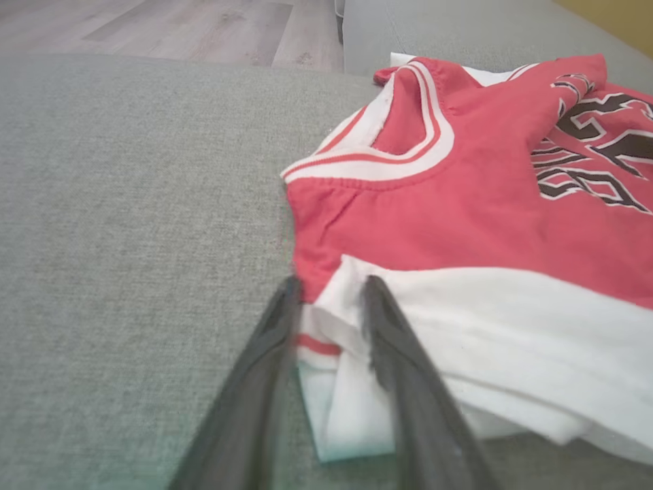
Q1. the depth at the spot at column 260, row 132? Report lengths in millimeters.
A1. I'd estimate 192 millimeters.

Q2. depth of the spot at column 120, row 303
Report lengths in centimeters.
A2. Maybe 10.9 centimeters.

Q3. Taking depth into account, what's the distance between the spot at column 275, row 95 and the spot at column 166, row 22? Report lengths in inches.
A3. Best guess: 63.4 inches.

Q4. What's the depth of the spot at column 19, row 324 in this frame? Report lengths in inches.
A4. The depth is 3.9 inches.

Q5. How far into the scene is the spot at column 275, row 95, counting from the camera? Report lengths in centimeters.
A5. The camera is 23.1 centimeters from the spot at column 275, row 95.

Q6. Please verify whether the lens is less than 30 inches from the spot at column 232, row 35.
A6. No

